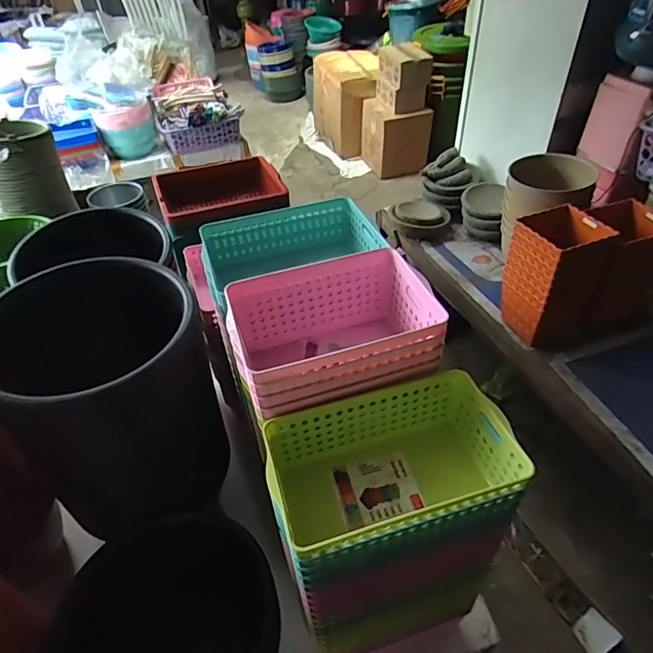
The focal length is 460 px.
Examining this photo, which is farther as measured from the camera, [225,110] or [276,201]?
[225,110]

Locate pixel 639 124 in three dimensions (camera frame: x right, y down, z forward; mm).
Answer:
(823, -529, 1207)

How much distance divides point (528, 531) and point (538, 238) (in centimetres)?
90.1

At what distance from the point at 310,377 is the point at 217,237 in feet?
1.28

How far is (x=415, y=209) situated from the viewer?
1.85 metres

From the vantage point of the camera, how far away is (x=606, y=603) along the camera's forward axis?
124.7 centimetres

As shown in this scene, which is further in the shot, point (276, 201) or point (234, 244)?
point (276, 201)

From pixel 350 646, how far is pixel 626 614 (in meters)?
0.97

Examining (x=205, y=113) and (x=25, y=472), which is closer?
(x=25, y=472)

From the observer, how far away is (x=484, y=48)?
5.405 ft

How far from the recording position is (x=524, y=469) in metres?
0.51

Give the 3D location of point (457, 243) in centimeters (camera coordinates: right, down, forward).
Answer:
(51.0, -32.4, 178.2)

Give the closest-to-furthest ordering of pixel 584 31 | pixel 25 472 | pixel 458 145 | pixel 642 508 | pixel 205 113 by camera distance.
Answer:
pixel 25 472 → pixel 642 508 → pixel 584 31 → pixel 458 145 → pixel 205 113

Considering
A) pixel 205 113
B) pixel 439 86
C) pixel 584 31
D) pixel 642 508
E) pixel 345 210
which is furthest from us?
pixel 439 86

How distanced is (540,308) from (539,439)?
432mm

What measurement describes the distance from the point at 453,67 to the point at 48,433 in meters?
2.62

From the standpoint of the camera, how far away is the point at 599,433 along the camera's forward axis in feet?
3.63

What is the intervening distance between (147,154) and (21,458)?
206.4cm

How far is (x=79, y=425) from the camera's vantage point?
2.401 ft

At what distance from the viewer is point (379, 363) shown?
569 millimetres

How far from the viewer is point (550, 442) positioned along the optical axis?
4.450 ft

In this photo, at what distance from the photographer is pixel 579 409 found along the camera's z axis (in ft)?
3.77

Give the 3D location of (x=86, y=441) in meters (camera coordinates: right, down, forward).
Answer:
(-0.385, 0.186, 0.739)
